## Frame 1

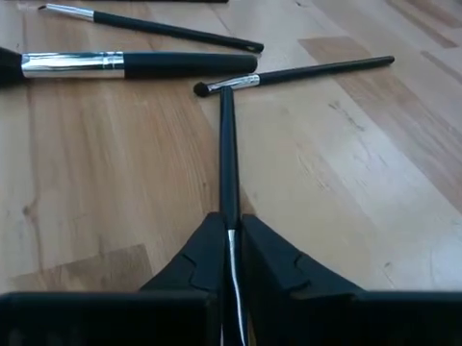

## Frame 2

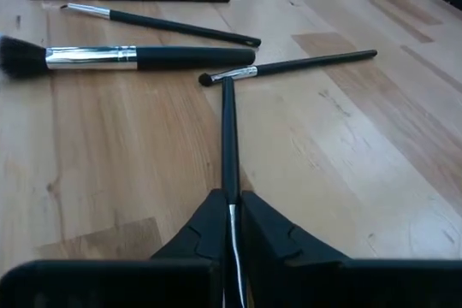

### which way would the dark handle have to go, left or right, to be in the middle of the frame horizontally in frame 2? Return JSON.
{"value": "right"}

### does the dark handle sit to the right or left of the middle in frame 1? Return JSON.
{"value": "left"}

